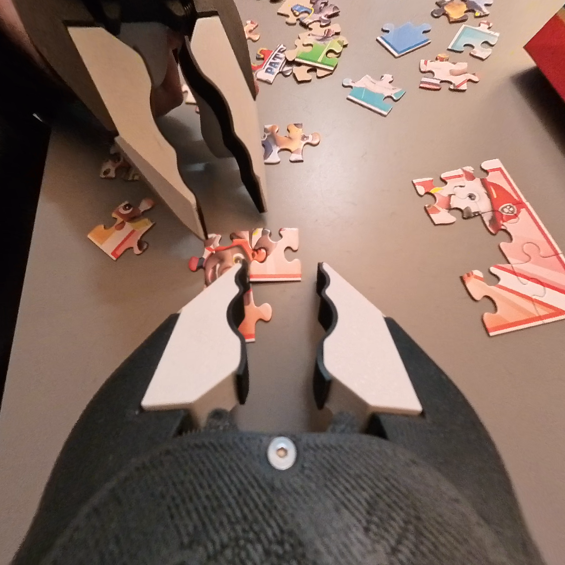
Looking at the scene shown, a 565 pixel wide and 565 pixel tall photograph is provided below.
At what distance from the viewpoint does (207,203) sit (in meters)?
0.185

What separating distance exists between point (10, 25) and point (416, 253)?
26.6 cm

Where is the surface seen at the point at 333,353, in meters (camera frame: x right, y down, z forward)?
(0.016, 0.022, 0.076)

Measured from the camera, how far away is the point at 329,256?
166 millimetres

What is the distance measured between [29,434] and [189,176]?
0.195 m

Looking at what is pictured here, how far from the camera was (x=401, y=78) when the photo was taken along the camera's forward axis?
0.704 ft

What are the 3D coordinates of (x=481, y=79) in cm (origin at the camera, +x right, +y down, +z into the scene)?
(17.0, -17.3, 20.8)

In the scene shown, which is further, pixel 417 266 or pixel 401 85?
pixel 401 85

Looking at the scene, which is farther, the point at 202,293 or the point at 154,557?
the point at 202,293

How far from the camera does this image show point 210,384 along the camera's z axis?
0.067m

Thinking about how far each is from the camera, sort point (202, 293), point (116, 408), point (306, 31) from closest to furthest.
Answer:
point (116, 408)
point (202, 293)
point (306, 31)

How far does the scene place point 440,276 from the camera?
0.515ft

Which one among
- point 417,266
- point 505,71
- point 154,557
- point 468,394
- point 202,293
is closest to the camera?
point 154,557

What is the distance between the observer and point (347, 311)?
0.094 m

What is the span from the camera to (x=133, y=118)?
118mm

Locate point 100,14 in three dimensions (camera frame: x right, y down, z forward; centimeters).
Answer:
(-8.2, -12.1, 11.1)

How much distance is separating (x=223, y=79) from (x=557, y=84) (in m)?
0.240

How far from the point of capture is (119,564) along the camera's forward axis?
3.7 centimetres

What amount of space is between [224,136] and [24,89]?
198 mm

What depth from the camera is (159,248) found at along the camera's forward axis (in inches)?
6.91

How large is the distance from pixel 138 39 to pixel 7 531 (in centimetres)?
26.7

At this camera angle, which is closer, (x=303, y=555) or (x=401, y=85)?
(x=303, y=555)

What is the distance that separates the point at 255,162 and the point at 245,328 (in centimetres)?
10.5
